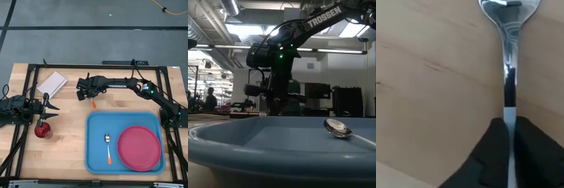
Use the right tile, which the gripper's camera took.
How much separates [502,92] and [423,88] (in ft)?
0.091

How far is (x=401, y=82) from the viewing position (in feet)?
0.329

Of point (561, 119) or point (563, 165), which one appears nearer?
point (563, 165)

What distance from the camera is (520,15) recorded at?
0.089 m

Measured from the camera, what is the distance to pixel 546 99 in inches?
3.71

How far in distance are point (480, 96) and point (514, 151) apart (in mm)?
22

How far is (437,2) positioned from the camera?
0.312ft

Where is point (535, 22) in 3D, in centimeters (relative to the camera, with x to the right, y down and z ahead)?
(2.2, -2.4, 9.2)

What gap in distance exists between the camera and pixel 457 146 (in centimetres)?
10.0

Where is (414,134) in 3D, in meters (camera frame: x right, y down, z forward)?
(-0.020, 0.015, 0.102)

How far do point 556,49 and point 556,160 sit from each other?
39 millimetres

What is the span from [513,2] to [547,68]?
2.5 centimetres

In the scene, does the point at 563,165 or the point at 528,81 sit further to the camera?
the point at 528,81

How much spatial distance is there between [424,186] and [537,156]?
0.050 metres

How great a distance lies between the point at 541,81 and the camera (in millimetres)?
94

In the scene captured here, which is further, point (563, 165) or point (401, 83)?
point (401, 83)

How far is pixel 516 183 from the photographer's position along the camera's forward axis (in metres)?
0.096

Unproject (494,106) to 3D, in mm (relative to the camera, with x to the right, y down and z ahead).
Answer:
(9, 4, 97)

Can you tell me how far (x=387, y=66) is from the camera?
0.100 meters

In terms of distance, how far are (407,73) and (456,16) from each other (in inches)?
1.05

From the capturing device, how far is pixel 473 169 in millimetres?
66
